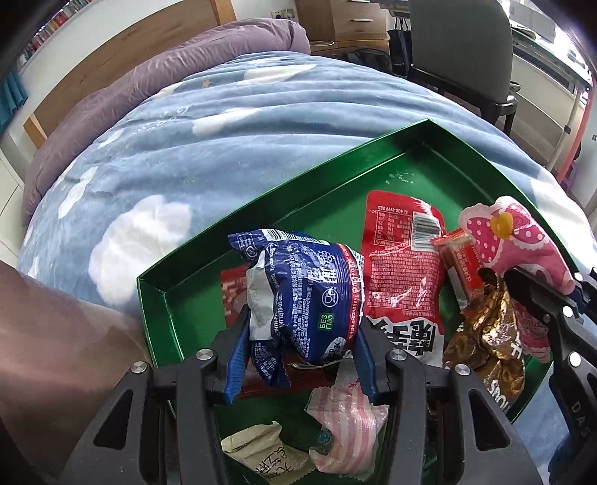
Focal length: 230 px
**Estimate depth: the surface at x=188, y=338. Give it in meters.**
Depth: 0.146 metres.

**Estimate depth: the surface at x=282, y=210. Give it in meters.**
Depth: 0.173 metres.

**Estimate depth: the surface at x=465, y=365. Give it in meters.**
Depth: 0.061 metres.

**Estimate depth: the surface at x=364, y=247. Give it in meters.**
Depth: 0.147 metres.

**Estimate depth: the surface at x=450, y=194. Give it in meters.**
Depth: 0.165 metres.

